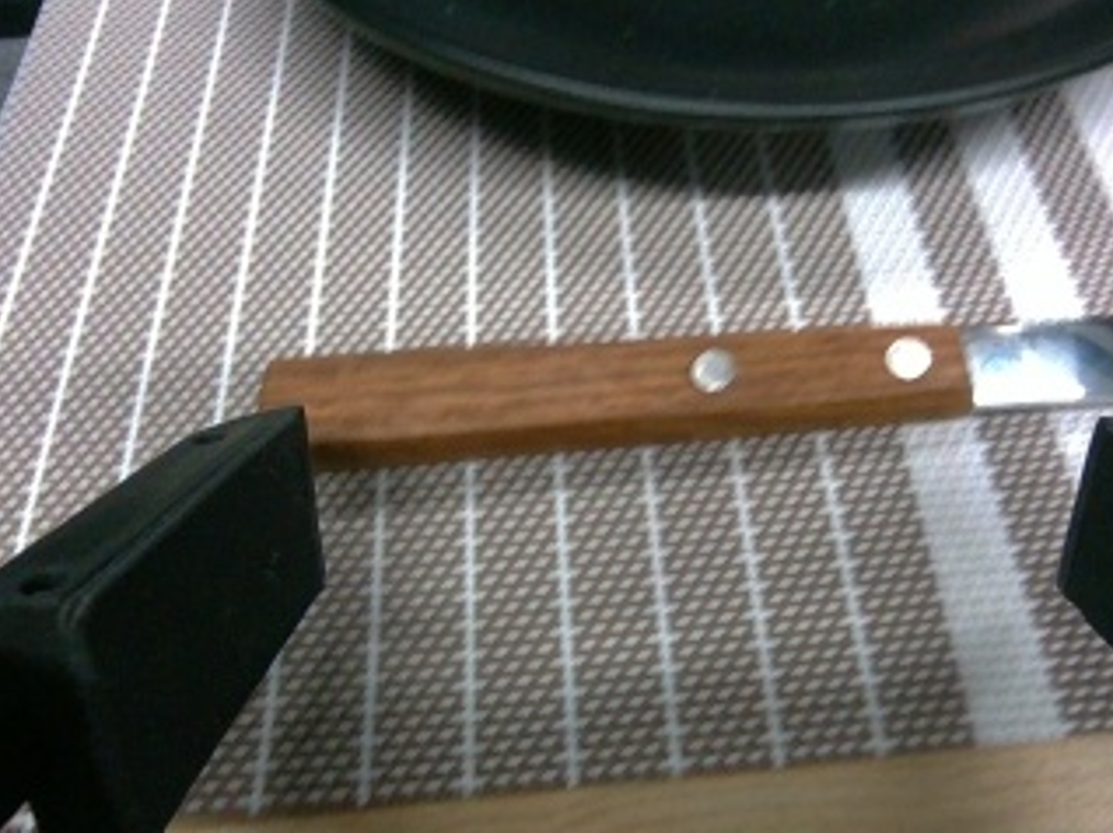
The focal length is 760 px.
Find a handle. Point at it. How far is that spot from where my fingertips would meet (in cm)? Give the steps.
Where the fingertips would meet: at (688, 456), depth ≈ 11.2 cm
Handle: at (425, 404), depth ≈ 10.1 cm
Ahead = object depth − fingertip depth = 10.1 − 11.2 = -1.1 cm
Right of the fingertips ≈ -3.6 cm
Down from the fingertips ≈ -0.8 cm
Distance = √(ahead² + right² + down²) = √((-1.1)² + (-3.6)² + (-0.8)²) = 3.8 cm
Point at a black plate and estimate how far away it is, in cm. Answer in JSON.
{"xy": [694, 57], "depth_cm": 12.5}
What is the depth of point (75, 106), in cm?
14.1
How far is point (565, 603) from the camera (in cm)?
10.1
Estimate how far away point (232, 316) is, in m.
0.121
